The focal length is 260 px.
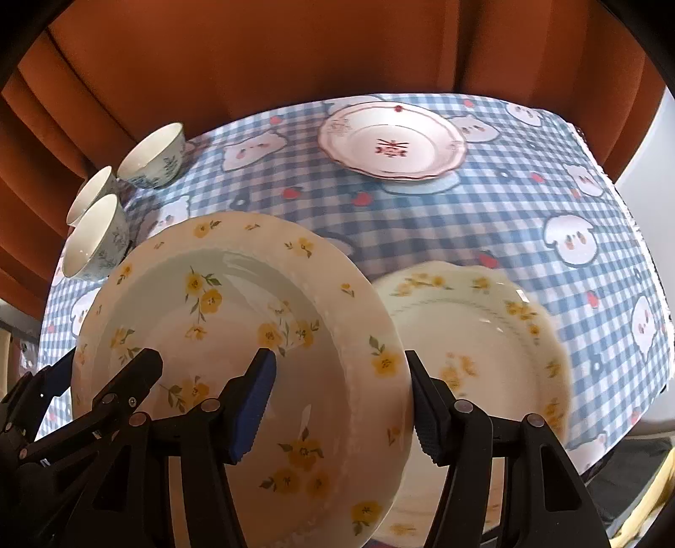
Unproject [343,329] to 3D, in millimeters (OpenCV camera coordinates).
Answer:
(3, 16, 101)

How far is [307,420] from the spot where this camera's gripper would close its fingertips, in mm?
35

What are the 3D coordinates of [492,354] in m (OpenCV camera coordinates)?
(0.126, 0.052, 0.175)

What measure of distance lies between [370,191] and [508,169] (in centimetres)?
20.8

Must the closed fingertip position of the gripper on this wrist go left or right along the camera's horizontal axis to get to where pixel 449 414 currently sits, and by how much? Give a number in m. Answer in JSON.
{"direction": "right", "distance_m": 0.036}

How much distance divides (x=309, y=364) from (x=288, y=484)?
2.51 inches

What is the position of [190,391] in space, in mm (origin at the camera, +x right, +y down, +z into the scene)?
(-82, 58, 123)

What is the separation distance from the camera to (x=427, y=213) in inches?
9.76

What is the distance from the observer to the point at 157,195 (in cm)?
32.0

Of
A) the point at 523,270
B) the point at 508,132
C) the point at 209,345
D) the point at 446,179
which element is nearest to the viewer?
the point at 209,345

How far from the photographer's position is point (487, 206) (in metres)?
0.245

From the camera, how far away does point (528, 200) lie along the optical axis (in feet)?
0.807

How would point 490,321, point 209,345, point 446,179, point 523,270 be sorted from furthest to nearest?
point 446,179 > point 523,270 > point 490,321 > point 209,345

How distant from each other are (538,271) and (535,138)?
12.04 inches

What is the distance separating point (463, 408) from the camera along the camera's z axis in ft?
0.234

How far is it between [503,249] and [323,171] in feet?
0.725

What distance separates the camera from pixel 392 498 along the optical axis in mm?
70

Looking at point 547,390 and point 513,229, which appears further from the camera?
point 513,229

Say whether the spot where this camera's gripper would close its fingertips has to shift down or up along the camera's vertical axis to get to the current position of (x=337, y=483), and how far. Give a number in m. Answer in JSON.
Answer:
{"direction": "down", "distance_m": 0.034}

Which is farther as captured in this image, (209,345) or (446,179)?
(446,179)

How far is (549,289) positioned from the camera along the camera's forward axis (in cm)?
19.9

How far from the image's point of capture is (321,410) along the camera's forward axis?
0.105 m

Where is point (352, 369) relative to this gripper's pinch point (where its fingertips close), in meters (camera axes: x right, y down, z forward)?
(0.005, -0.006, -0.035)

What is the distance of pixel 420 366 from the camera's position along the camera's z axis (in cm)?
9.7

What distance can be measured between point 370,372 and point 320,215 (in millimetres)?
199

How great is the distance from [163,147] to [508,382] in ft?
1.780

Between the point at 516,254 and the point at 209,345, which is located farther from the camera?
the point at 516,254
